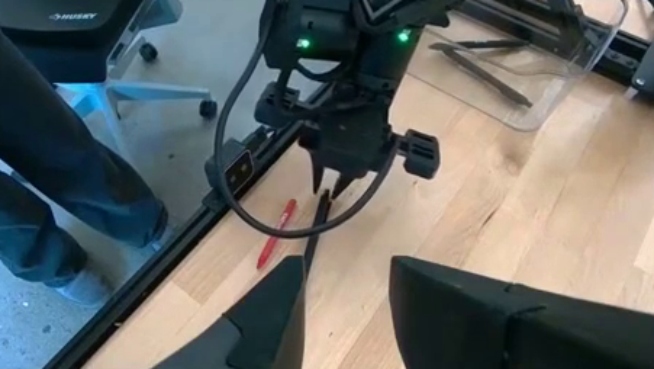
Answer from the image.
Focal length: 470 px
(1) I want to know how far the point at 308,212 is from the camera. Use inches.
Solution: 20.4 inches
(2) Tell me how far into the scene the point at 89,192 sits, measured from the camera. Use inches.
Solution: 40.6 inches
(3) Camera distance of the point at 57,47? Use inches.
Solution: 37.0 inches
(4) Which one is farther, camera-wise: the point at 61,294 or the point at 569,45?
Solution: the point at 61,294
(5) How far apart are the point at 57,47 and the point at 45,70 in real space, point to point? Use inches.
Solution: 2.9 inches
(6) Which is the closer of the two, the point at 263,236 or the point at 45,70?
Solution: the point at 263,236
